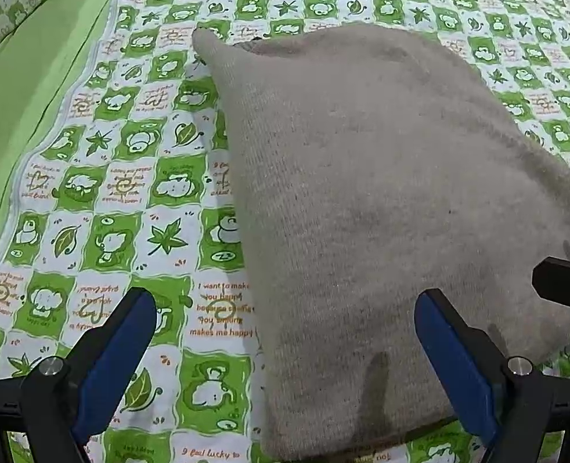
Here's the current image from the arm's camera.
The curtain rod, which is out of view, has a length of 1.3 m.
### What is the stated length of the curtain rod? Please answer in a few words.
1.3 m

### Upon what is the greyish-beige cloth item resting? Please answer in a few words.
On a patterned sheet

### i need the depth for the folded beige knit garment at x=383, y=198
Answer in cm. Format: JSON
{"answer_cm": 17.1}

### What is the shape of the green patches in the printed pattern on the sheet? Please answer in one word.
Square

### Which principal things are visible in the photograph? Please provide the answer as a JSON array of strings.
["greyish-beige cloth item", "green-and-white patterned sheet", "black and blue gripper fingers"]

